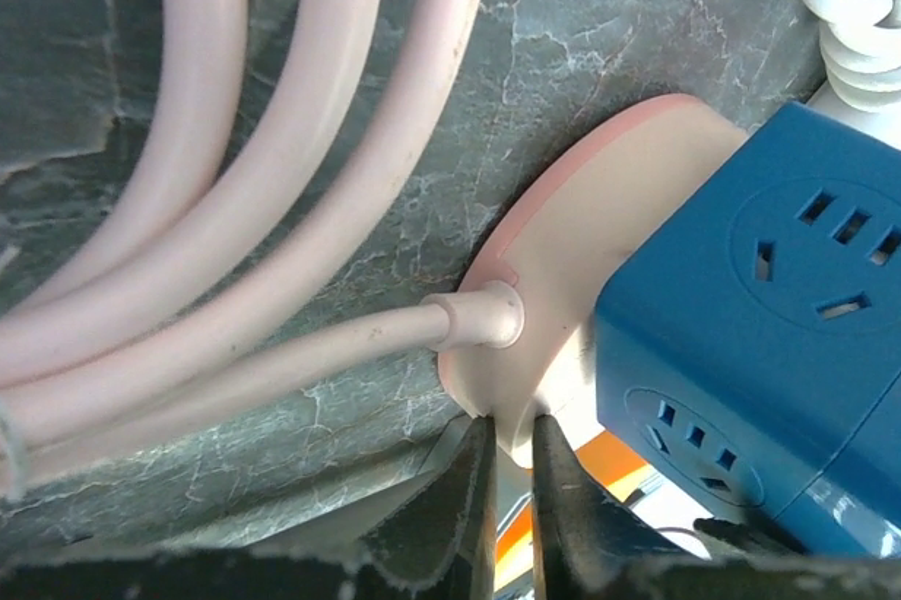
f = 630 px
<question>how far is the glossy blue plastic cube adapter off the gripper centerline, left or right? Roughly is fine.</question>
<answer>5 cm right.</answer>
